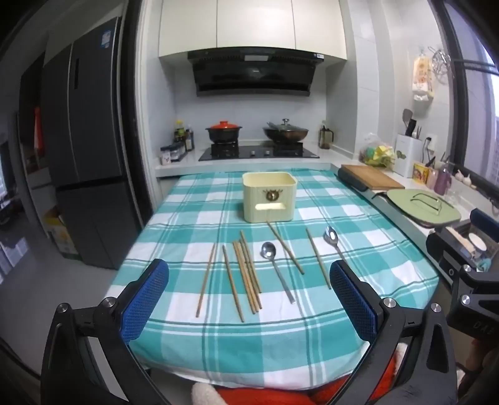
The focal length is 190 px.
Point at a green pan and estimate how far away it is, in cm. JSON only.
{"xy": [409, 200], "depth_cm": 53.7}
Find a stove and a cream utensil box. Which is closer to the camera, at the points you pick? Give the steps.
Stove: pixel (219, 151), depth ≈ 119.4 cm
Cream utensil box: pixel (269, 193), depth ≈ 54.7 cm
Depths: 54.7 < 119.4
Closer: cream utensil box
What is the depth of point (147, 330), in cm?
26.0
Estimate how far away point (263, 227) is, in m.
0.573
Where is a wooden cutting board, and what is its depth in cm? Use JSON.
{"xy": [373, 178], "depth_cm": 74.3}
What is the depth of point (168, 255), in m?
0.461
